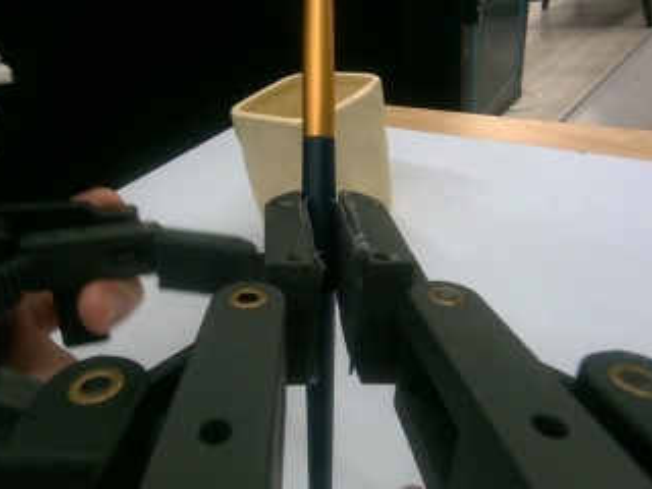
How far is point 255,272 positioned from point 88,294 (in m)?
0.059

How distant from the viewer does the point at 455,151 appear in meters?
0.432

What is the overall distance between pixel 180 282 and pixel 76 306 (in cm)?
3.8

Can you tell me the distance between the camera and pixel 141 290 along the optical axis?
16.5 centimetres

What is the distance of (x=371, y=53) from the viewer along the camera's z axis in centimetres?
128.7

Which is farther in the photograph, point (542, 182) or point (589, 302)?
point (542, 182)

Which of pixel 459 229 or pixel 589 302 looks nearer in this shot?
pixel 589 302

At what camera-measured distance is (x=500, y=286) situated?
0.928 ft

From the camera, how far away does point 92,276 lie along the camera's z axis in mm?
149

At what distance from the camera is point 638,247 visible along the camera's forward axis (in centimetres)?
29.1

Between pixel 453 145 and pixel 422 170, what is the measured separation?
5.4 cm

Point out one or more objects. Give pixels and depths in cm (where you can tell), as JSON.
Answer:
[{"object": "cup", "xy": [265, 143], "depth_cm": 28.3}, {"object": "dark stem", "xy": [318, 170]}]

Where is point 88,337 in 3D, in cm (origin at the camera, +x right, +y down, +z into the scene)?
(-8.6, 3.4, 15.4)

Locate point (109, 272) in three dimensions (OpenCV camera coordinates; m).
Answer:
(-0.077, 0.010, 0.151)

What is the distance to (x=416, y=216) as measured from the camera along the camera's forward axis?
0.356m

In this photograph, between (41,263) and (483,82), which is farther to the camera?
(483,82)

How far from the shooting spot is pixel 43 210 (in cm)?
15.7

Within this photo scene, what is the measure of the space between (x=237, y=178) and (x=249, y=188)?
34 mm
